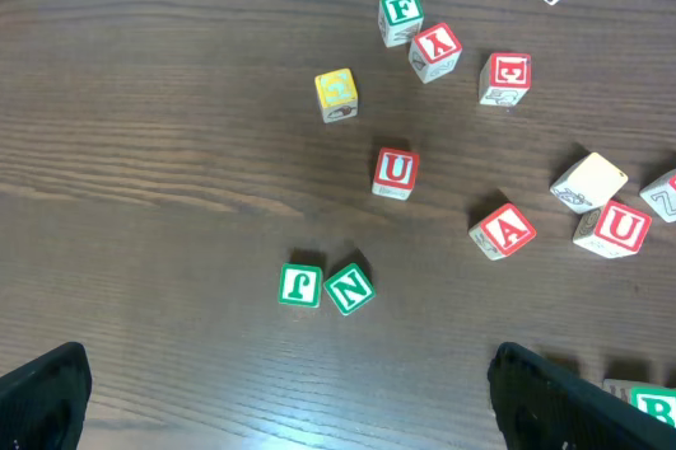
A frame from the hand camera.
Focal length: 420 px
Taking image rows numbered from the top, is the row of the green-edged block at (349, 286) minus the row of the green-framed cube at (408, 17) positive or negative? Format: JSON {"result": "positive"}
Should a stitched panorama frame go on the left or right edge to reveal more space on the green-framed cube at (408, 17)'s side of the gripper? Format: JSON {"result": "right"}
